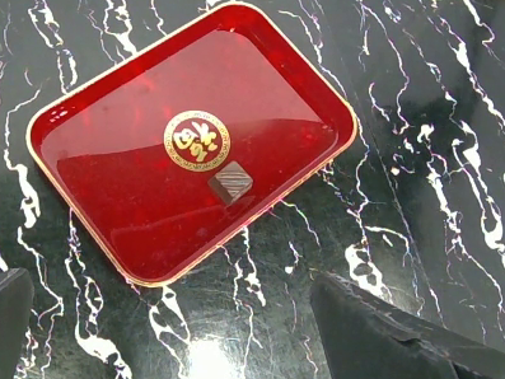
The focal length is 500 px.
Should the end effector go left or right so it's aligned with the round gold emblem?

That's right.

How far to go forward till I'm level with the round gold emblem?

Estimated 9.4 in.

